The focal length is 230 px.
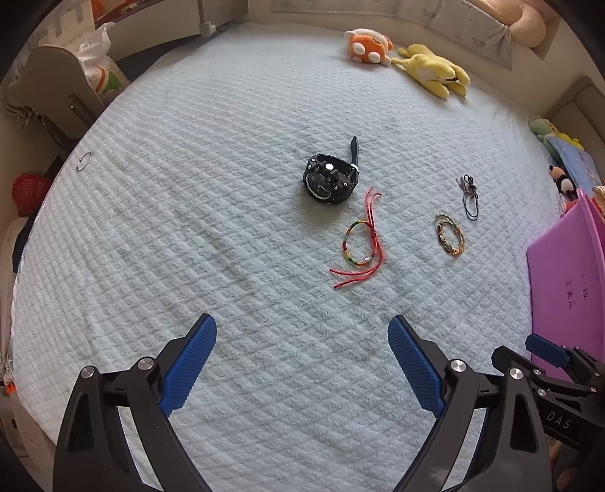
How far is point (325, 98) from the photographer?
0.373 metres

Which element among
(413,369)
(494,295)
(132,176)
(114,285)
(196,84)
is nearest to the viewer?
(413,369)

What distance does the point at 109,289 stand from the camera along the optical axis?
0.221m

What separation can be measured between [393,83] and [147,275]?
0.656 metres

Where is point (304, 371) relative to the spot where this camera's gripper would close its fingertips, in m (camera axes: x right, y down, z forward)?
(0.002, 0.084, 0.081)

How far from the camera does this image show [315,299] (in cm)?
24.1

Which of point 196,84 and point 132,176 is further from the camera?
point 196,84

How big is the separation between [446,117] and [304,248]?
50.0cm

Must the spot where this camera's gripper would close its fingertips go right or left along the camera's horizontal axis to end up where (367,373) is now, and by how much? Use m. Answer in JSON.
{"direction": "right", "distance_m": 0.069}

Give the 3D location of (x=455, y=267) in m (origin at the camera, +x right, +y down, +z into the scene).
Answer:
(0.209, 0.019, 0.267)

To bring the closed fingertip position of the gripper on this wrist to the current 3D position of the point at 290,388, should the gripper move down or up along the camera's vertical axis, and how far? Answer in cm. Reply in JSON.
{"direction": "down", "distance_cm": 9.9}

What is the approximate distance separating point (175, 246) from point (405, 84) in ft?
2.113

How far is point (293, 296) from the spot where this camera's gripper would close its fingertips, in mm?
111

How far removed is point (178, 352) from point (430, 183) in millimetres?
381

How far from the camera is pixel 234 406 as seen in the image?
7.51 inches

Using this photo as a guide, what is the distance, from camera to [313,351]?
0.720 feet

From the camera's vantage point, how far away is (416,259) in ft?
0.869

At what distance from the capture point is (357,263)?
0.838 ft

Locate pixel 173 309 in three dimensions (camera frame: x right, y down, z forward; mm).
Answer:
(-143, 62, 224)

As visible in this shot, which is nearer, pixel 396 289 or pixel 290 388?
pixel 290 388

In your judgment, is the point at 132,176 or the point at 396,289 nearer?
the point at 396,289

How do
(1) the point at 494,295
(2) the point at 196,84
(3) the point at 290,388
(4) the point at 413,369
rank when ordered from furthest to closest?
1. (2) the point at 196,84
2. (1) the point at 494,295
3. (3) the point at 290,388
4. (4) the point at 413,369

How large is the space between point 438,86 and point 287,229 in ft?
1.994

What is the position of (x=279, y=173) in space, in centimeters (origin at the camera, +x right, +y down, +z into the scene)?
(-3.2, -10.7, 29.8)

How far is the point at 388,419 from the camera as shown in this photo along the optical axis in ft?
0.636

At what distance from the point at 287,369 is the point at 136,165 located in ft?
1.247

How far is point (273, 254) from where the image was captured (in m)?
0.256
